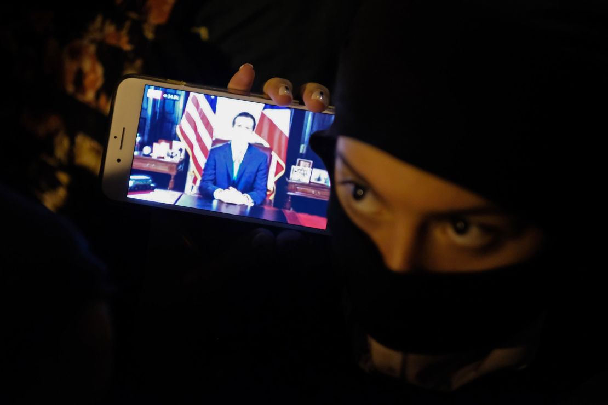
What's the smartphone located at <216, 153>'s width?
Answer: roughly 6.6cm
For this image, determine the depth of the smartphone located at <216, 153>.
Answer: Approximately 27.5cm.
